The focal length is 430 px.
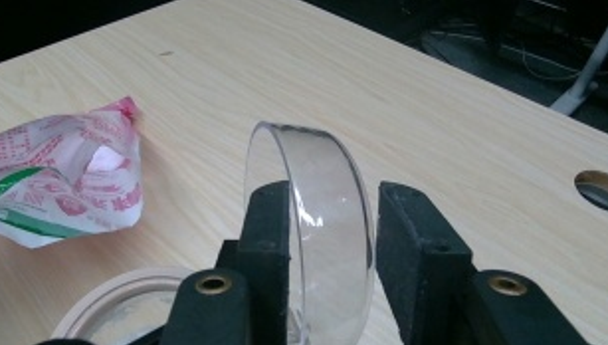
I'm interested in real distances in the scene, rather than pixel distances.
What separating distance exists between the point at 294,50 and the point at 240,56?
0.207 ft

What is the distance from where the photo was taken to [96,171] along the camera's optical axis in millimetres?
282

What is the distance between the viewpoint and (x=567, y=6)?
1777mm

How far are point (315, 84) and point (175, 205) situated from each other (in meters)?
0.206

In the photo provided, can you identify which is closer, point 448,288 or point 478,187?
point 448,288

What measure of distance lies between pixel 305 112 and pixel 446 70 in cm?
18.1

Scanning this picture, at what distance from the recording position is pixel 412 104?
0.442 m

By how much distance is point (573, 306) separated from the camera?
0.287 meters

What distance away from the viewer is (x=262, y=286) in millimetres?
75

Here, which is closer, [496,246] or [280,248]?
[280,248]

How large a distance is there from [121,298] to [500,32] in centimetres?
164.8

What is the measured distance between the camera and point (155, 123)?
0.403m

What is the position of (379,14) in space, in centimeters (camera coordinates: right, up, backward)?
(27.4, 57.3, -159.5)

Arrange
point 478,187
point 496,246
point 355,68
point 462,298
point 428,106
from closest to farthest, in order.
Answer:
point 462,298, point 496,246, point 478,187, point 428,106, point 355,68

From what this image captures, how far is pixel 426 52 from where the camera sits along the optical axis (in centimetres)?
173.0

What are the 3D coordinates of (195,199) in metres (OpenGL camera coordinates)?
(-0.086, -0.021, -0.339)

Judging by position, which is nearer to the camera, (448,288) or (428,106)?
(448,288)

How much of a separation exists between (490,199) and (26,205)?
1.065 feet

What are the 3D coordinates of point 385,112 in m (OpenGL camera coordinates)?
(0.080, 0.059, -0.431)

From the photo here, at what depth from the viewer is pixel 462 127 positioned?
41.9cm

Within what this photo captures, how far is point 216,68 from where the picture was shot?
474mm

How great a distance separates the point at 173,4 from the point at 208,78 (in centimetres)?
19.1

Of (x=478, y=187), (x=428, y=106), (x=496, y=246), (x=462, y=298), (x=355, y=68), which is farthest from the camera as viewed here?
(x=355, y=68)
